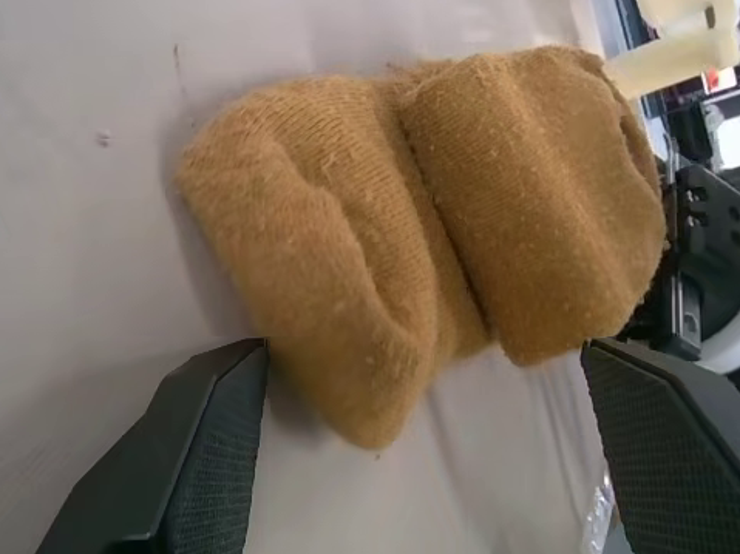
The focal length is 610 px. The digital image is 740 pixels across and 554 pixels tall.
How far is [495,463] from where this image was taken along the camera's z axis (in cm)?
17.3

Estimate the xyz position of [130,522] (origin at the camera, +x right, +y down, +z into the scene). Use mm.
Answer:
(-24, 25, 59)

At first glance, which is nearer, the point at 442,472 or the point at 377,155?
the point at 377,155

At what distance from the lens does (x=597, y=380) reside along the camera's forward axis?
9.6 centimetres

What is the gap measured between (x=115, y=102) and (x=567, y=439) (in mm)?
207

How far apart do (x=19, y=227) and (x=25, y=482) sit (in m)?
0.031

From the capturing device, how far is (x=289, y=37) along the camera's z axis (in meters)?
0.133

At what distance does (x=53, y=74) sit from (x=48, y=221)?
0.022m

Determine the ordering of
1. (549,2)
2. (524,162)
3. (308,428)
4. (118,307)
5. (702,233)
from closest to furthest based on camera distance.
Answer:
(118,307), (308,428), (524,162), (702,233), (549,2)

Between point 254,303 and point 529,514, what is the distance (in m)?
0.135

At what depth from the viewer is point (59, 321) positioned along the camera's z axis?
77 mm

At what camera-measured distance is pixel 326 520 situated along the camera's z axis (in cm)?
10.3

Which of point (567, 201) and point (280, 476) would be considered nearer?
point (280, 476)

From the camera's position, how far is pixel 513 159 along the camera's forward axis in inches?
5.01

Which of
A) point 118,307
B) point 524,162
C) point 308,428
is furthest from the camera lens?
point 524,162

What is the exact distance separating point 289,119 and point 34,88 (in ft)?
0.127

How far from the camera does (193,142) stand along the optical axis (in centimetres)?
9.7

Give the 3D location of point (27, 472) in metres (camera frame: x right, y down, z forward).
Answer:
(-0.040, 0.023, 0.068)

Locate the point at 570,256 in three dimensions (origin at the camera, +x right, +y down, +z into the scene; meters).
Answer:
(0.042, -0.004, 0.128)

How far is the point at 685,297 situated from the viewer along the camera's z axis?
0.189 metres

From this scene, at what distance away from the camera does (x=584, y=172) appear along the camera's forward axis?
0.478 ft

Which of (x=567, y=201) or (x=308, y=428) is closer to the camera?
(x=308, y=428)

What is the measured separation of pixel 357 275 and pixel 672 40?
46.9 cm
